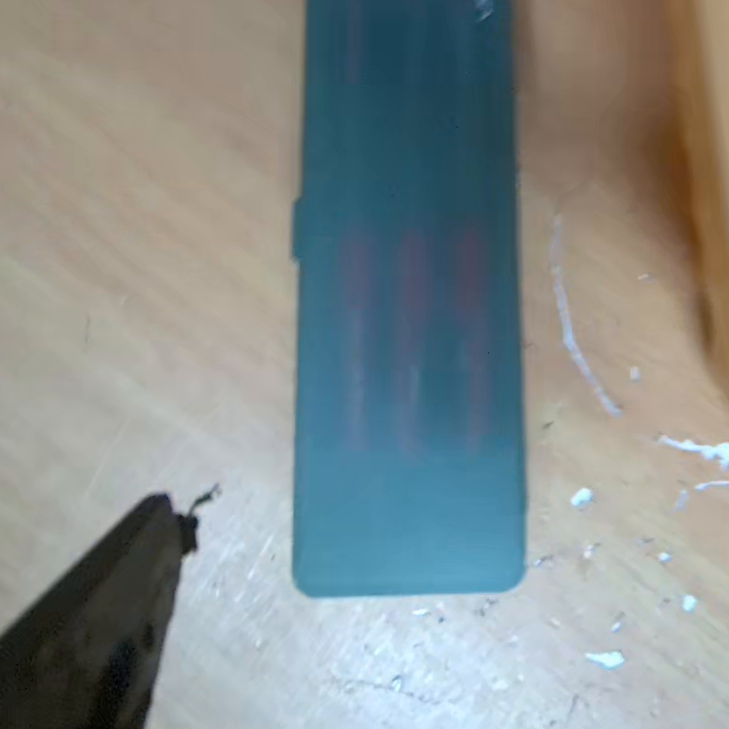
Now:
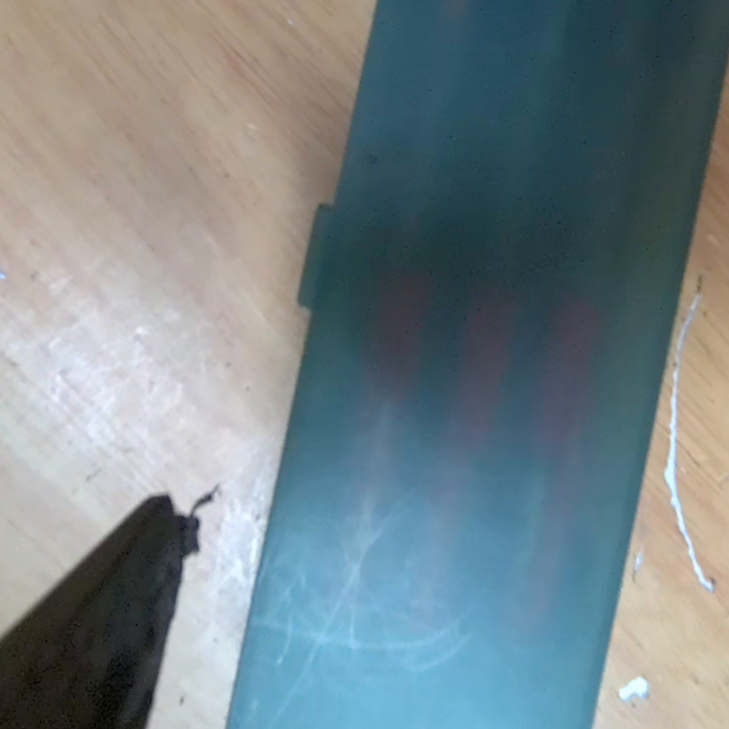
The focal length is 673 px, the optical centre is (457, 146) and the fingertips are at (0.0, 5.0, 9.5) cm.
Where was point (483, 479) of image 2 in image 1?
[418, 337]
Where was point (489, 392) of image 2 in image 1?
[418, 291]
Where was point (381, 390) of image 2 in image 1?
[350, 305]
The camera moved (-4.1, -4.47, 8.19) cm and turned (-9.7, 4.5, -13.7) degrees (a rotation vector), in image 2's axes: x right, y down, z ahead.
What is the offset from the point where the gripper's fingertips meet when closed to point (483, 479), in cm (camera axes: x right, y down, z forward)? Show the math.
Match in image 1: (418, 337)
Lens distortion: small
Without the rotation = (418, 337) rotated by (9.7, -4.5, 13.7) degrees = (337, 200)
Shift in y = 200 - 479 = -279 px
Pixels from centre = 200 - 146 = 54 px
Depth = (focal length * move down - pixels from centre * move ahead) / shift = (673 * (-4.47) - 54 * 8.19) / (-279) = (-3008.31 - 442.26) / (-279) = -3450.57 / (-279) = 12.4 cm
Right of the camera ≈ 0.5 cm
Down from the camera ≈ 5.7 cm
From the fingertips = (right, down, depth) - fingertips = (0.5, 5.7, 12.4) - (0.0, 5.0, 9.5) = (0.5, 0.7, 2.9) cm
Between the fingers? no
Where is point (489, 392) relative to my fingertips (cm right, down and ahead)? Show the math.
Match in image 1: (418, 291)
Lens distortion: small
Without the rotation = (418, 291) rotated by (9.7, -4.5, 13.7) degrees = (347, 157)
Shift in y = 157 - 392 = -235 px
Pixels from centre = 157 - 146 = 11 px
Depth = (focal length * move down - pixels from centre * move ahead) / shift = (673 * (-4.47) - 11 * 8.19) / (-235) = (-3008.31 - 90.09) / (-235) = -3098.4 / (-235) = 13.2 cm
Right of the camera ≈ 0.6 cm
Down from the camera ≈ 4.5 cm
From the fingertips = (right, down, depth) - fingertips = (0.6, 4.5, 13.2) - (0.0, 5.0, 9.5) = (0.6, -0.5, 3.7) cm
Between the fingers? no
